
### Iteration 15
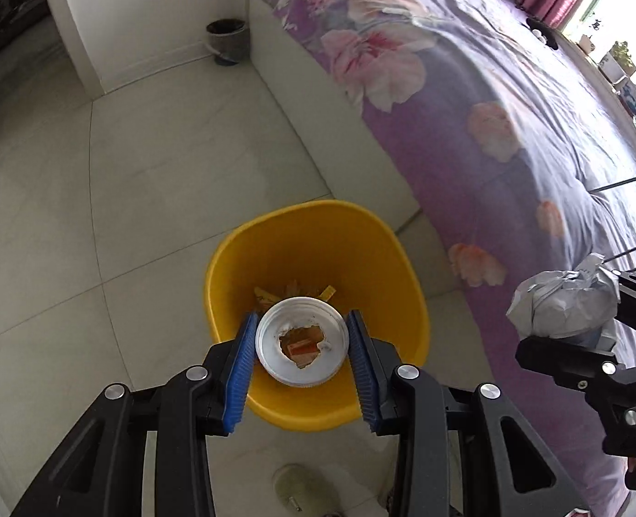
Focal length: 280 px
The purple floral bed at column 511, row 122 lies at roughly two hundred forty-six millimetres from the camera.
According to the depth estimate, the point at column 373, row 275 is three hundred sixty-one millimetres from the camera.
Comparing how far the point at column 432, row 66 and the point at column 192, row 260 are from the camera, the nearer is the point at column 432, row 66.
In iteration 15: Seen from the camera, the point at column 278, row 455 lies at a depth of five hundred twenty-six millimetres.
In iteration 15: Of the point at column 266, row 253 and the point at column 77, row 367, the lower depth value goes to the point at column 266, row 253.

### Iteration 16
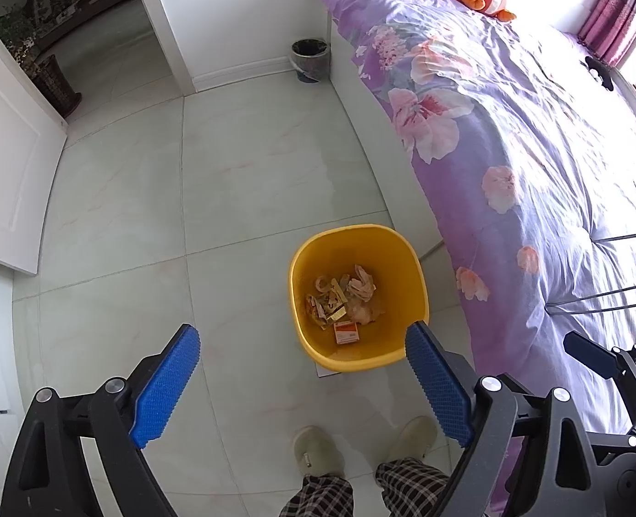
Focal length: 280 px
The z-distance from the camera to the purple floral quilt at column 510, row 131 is three hundred ninety-five millimetres.
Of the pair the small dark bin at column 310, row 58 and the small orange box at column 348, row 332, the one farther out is the small dark bin.
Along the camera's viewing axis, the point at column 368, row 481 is six hundred forty-one millimetres out.
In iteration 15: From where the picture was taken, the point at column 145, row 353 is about five hundred forty millimetres away.
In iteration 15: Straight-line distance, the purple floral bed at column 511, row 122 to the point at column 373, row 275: two hundred sixty-five millimetres.
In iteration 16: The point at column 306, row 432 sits six hundred seventy-one millimetres from the camera.
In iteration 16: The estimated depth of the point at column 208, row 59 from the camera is eight hundred ninety-seven millimetres.
